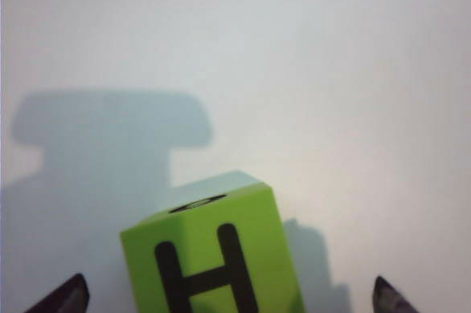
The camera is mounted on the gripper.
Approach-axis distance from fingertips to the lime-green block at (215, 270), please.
0.017 m
